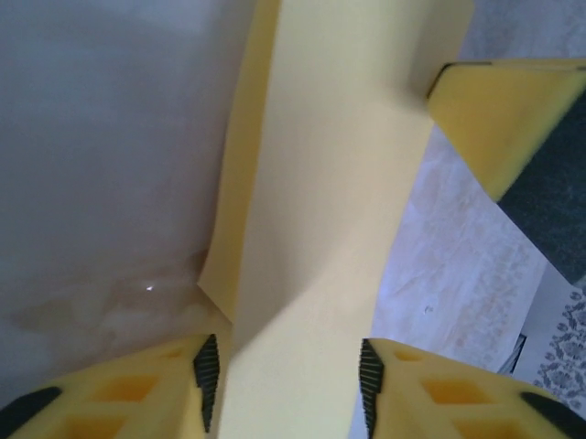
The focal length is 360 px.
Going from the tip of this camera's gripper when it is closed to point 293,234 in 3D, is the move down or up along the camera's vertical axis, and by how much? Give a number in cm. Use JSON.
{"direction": "up", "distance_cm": 3.0}

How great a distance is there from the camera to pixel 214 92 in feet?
0.263

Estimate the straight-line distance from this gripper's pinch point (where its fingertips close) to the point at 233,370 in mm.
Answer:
30

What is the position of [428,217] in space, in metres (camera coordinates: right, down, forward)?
(0.072, -0.003, 0.182)

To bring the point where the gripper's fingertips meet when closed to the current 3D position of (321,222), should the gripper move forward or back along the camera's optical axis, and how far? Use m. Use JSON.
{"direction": "forward", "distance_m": 0.028}

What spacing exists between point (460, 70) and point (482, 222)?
6.66 inches

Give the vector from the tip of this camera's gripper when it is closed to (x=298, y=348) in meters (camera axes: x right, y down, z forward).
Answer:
(0.004, 0.014, 0.042)

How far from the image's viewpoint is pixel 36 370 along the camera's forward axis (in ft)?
0.237

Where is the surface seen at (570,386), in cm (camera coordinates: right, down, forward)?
(47.9, 27.7, 60.2)

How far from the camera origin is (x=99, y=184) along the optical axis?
7.0 cm

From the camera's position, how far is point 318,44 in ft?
0.314

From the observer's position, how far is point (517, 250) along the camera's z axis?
35.8cm

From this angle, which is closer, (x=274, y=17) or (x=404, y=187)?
(x=274, y=17)

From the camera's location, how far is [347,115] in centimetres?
11.3

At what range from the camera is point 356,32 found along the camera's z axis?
104 mm

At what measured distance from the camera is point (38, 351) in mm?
72

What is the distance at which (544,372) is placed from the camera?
626 millimetres

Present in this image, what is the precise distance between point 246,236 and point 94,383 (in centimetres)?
4.9

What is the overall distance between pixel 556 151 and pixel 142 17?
97mm

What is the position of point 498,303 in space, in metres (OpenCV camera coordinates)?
(0.221, 0.084, 0.374)

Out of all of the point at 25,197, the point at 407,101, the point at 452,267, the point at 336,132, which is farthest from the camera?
the point at 452,267

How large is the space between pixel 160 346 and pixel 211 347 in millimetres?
12

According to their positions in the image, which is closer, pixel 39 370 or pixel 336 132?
pixel 39 370

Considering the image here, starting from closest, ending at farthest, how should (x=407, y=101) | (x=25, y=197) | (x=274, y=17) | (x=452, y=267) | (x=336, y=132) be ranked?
(x=25, y=197) < (x=274, y=17) < (x=336, y=132) < (x=407, y=101) < (x=452, y=267)

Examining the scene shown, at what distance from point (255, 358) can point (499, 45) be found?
7.33 inches

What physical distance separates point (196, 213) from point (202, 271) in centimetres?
1.6
